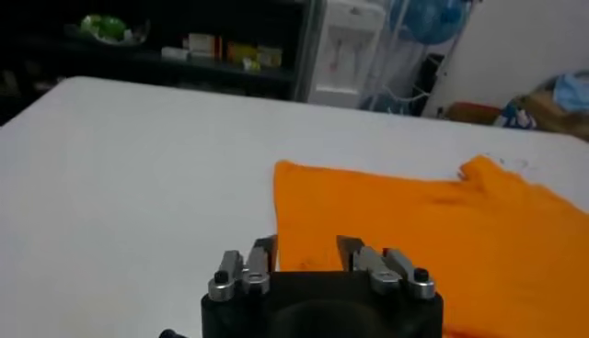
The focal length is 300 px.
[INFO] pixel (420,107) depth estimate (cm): 187.5
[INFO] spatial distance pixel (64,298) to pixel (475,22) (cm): 229.0
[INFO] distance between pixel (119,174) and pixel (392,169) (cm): 41.7
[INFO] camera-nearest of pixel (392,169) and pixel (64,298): pixel (64,298)
